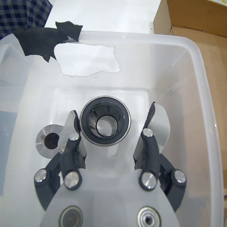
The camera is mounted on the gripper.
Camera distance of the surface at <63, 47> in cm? about 10.0cm
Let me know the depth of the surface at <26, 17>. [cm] about 24.5cm
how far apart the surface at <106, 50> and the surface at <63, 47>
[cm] about 4.3cm
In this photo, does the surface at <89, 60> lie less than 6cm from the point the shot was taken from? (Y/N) N
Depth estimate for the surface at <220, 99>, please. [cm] about 18.3cm
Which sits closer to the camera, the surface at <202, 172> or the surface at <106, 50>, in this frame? the surface at <202, 172>
